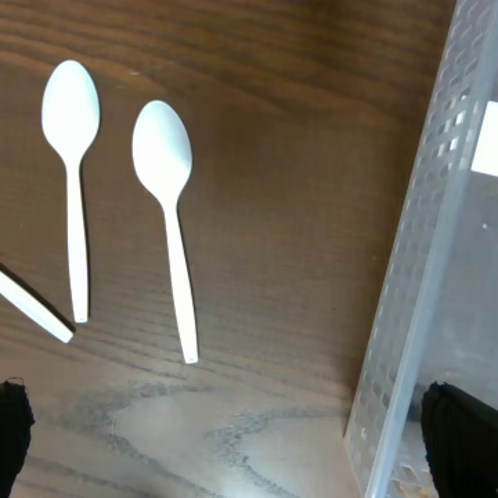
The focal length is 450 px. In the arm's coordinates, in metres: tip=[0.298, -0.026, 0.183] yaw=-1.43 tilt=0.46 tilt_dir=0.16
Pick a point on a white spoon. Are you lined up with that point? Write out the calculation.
White spoon: at (71, 111)
Where the gripper would land: (222, 302)
Error right in the picture ~ -0.097 m
Error up in the picture ~ 0.122 m
Picture right, in the arm's axes = (cos(yaw), sin(yaw)) = (cos(-1.43), sin(-1.43)) = (0.140, -0.990)
Picture up, in the arm's axes = (-sin(yaw), cos(yaw)) = (0.990, 0.140)
Move = error right * picture right + error up * picture up = -0.097 * (0.140, -0.990) + 0.122 * (0.990, 0.140) = (0.107, 0.113) m
New position = tip + move = (0.298, -0.026) + (0.107, 0.113) = (0.405, 0.087) m
Length of the move = sqrt(0.107**2 + 0.113**2) = 0.156 m
Lined up (within 0.02 m)? 0.156 >= 0.02, so no
